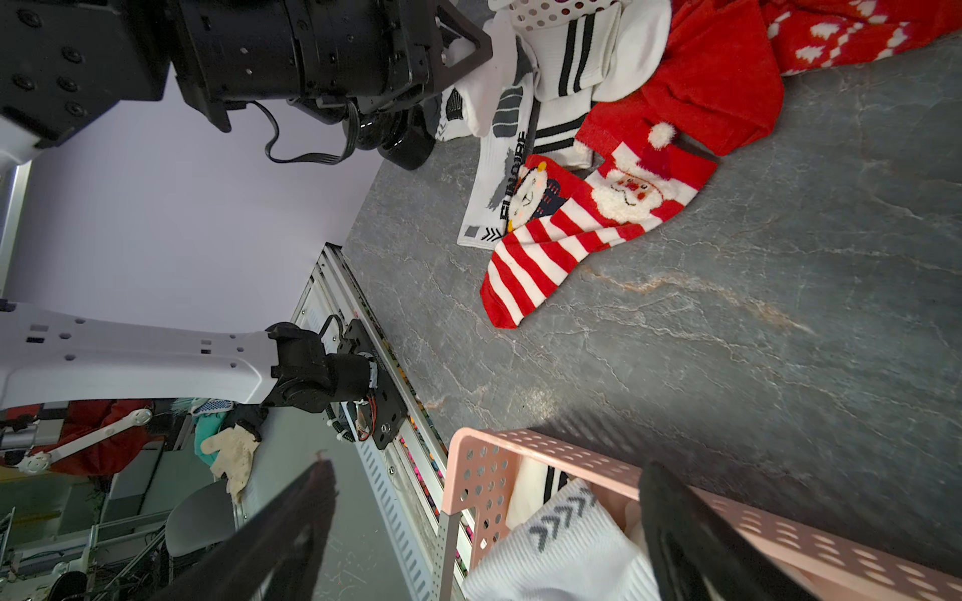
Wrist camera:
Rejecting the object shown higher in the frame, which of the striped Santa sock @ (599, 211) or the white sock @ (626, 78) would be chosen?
the striped Santa sock
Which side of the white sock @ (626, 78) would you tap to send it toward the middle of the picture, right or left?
right
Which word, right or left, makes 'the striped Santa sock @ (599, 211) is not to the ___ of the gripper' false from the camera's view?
right
